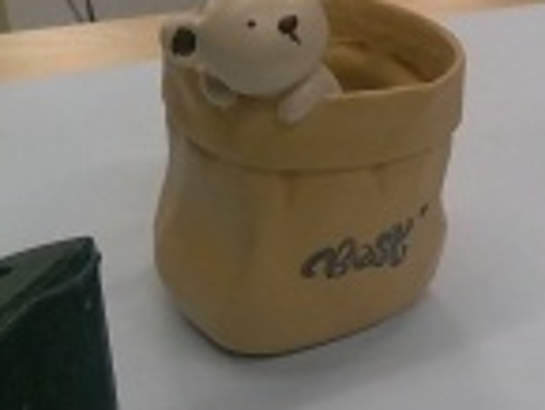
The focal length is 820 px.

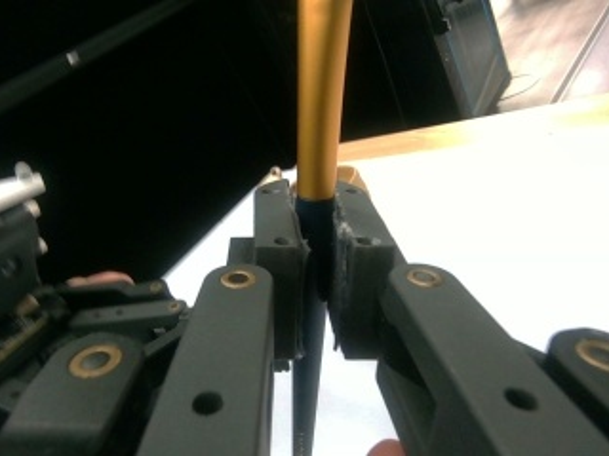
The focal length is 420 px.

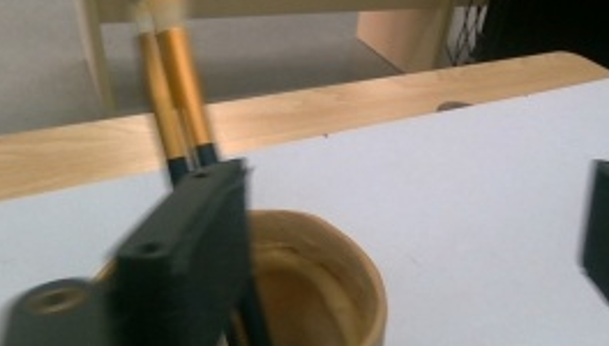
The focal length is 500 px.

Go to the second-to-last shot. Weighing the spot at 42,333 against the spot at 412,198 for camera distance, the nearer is the spot at 42,333.
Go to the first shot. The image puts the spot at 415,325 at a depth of 237 millimetres.
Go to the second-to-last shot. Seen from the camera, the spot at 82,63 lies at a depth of 998 millimetres.
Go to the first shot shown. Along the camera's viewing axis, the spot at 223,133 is 195 millimetres out.
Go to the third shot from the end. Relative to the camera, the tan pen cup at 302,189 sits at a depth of 197 millimetres.
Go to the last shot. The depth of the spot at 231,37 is 2258 millimetres.
